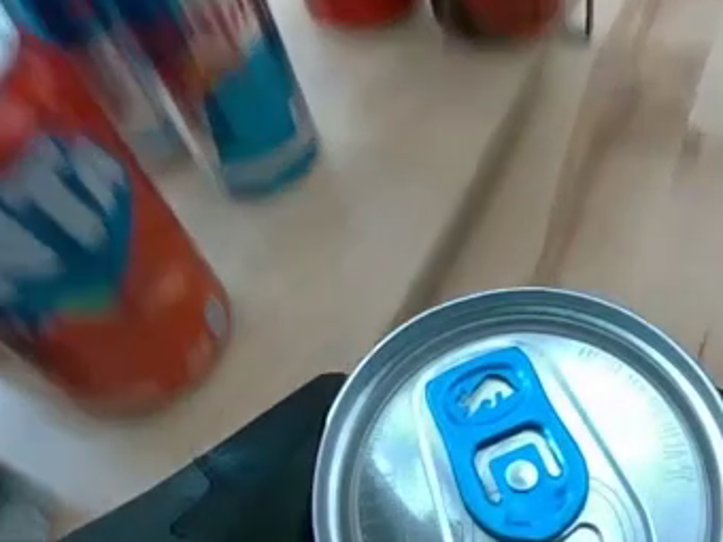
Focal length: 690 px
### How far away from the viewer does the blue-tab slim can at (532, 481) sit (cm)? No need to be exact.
8 cm.

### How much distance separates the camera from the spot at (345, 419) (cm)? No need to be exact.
9 cm.

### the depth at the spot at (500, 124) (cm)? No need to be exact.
30 cm.

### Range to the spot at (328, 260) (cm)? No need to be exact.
27 cm.

